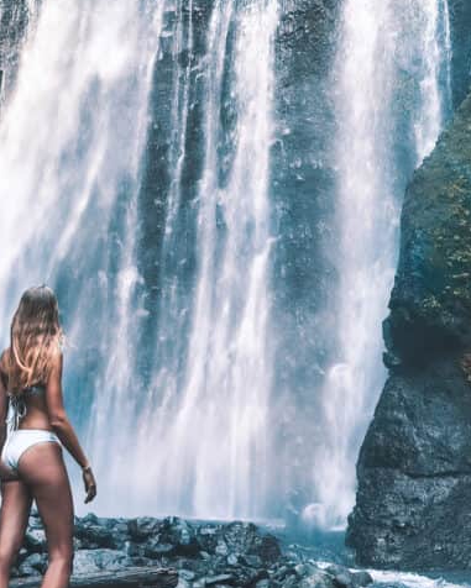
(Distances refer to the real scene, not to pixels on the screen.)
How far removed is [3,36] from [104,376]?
682cm

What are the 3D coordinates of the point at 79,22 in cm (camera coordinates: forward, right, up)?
(1446, -310, 545)

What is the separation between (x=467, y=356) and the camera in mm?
9492

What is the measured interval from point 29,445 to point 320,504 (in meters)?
8.73

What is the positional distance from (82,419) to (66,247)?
308cm

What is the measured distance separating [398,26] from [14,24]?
7237 millimetres

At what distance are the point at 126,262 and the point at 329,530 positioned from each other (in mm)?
5722

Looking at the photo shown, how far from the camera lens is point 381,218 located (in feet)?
41.2

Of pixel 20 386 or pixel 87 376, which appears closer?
pixel 20 386

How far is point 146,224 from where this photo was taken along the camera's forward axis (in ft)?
45.7

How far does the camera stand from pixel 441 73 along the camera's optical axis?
40.0 ft

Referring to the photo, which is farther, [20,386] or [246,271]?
[246,271]

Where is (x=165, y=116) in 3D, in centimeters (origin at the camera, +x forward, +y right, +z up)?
(1404, -132, 336)

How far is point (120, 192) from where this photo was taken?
46.0 feet

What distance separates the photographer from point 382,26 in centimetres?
1266

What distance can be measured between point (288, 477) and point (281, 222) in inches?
161

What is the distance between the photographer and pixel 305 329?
1289 centimetres

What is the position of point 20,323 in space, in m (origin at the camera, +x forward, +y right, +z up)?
(3.99, -1.15, -0.16)

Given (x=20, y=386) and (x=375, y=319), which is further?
(x=375, y=319)

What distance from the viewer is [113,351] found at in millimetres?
13628

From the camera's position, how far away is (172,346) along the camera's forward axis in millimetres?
13343
